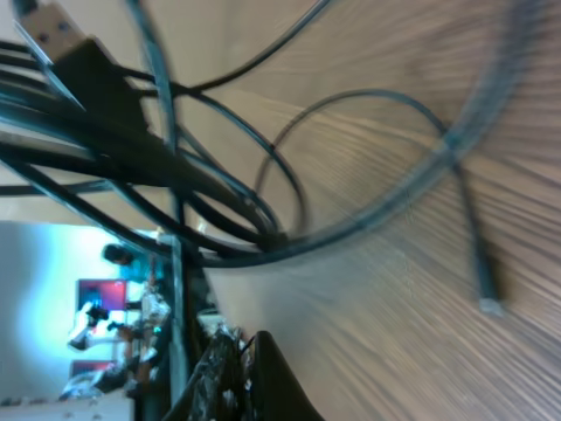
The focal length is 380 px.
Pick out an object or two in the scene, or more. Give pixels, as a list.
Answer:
- strands (152, 165)

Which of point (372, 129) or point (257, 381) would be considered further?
point (372, 129)

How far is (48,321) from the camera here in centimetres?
273.9

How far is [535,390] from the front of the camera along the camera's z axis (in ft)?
0.600

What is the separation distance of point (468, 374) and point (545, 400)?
4.0cm

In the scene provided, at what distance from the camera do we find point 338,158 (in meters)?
0.359

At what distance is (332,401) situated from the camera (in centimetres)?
33.6

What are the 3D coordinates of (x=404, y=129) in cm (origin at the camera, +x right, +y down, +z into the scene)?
(8.9, -5.8, 27.9)

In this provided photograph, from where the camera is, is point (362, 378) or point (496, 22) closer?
point (496, 22)

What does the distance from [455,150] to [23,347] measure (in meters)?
3.361

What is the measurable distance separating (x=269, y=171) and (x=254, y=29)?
29.2cm

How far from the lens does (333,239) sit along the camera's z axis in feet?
1.170

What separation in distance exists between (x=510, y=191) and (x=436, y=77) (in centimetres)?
9.4

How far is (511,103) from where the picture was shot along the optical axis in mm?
205

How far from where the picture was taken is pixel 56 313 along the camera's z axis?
2.754 metres

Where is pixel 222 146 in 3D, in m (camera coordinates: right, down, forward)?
(-0.124, -0.135, 0.798)

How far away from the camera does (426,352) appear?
244 millimetres

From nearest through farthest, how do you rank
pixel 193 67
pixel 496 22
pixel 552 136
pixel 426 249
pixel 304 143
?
pixel 552 136 < pixel 496 22 < pixel 426 249 < pixel 304 143 < pixel 193 67
